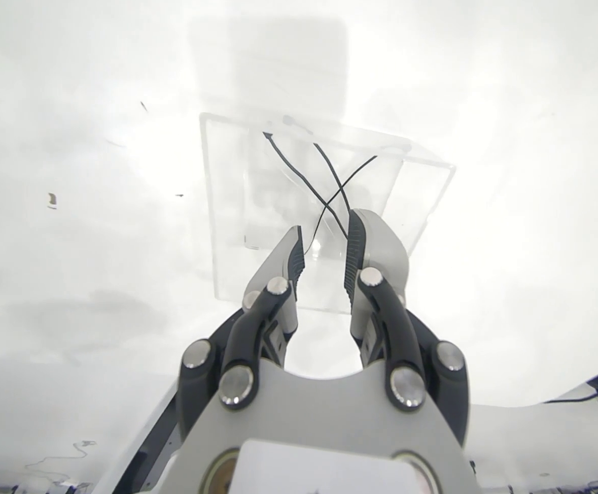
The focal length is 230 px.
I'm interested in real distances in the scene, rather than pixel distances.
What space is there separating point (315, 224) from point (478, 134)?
0.103 metres

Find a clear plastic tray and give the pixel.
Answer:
[224, 203]

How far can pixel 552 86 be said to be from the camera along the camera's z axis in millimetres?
85

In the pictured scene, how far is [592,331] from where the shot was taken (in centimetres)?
19.3

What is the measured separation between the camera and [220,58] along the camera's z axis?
97 mm

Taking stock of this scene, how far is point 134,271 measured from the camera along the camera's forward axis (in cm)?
19.0

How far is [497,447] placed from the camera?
97.62 inches

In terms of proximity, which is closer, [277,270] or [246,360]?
[246,360]

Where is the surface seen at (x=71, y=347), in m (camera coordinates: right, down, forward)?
(-0.219, 0.095, 0.262)

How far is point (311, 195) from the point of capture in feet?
0.442

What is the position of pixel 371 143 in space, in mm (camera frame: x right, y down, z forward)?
(39, -55, 111)

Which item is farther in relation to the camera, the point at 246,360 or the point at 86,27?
the point at 86,27

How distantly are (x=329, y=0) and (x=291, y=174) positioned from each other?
0.246 feet

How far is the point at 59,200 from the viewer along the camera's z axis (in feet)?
0.506

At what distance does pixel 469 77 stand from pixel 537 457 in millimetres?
4529

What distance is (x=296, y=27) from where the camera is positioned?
0.283ft

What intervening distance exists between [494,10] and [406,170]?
0.232ft

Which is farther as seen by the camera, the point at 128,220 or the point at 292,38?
the point at 128,220
